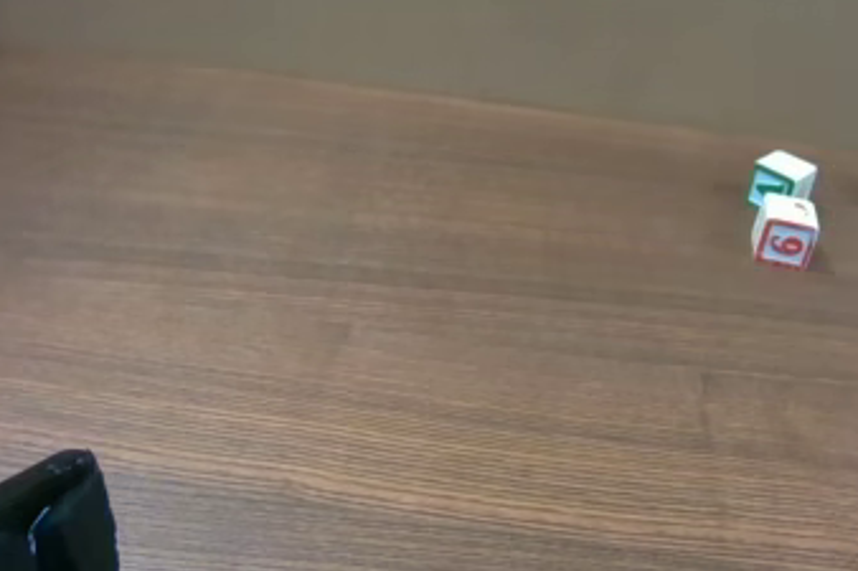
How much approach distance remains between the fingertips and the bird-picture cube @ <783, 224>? 13.3 in in the pointing direction.
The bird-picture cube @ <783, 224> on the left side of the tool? No
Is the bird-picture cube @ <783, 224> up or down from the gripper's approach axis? Shift down.
